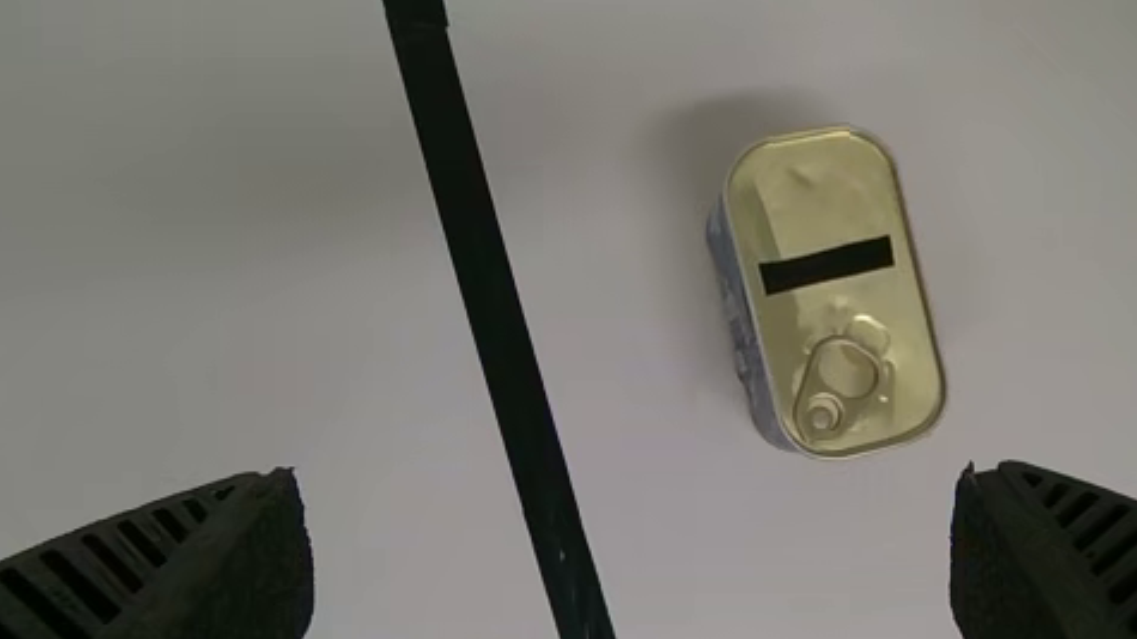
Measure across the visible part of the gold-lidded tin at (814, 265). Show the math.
Actual size ≈ 10.0 cm
Edges: (784, 136), (859, 452)
Size in pixels = √((859 − 784)² + (452 − 136)²) = 325 px
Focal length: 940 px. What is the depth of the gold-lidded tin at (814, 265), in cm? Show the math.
Distance = focal length × actual size ÷ size in pixels = 940 × 10.0 ÷ 325 = 28.9 cm
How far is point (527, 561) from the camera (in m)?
0.32
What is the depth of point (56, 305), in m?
0.29
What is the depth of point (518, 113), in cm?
32.1
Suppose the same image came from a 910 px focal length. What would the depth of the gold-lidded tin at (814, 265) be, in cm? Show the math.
Distance = focal length × actual size ÷ size in pixels = 910 × 10.0 ÷ 325 = 28.0 cm
